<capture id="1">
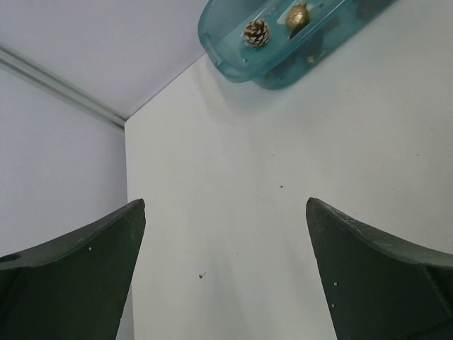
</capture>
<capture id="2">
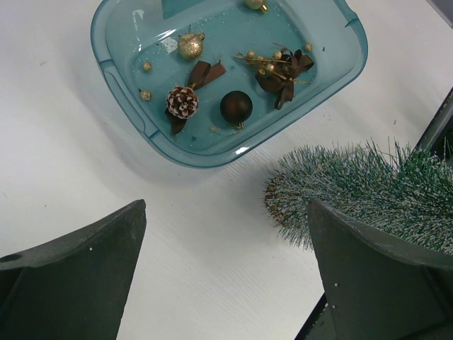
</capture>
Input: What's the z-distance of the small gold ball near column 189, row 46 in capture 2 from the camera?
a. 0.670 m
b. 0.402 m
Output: b. 0.402 m
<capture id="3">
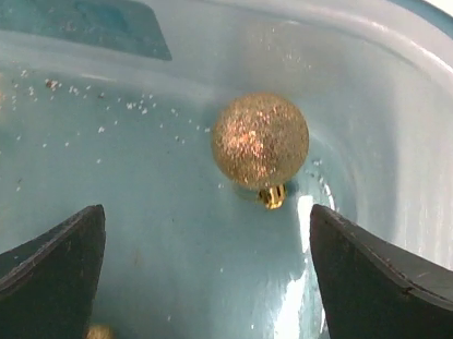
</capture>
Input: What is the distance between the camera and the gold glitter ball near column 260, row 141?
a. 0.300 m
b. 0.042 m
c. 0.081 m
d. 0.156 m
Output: d. 0.156 m
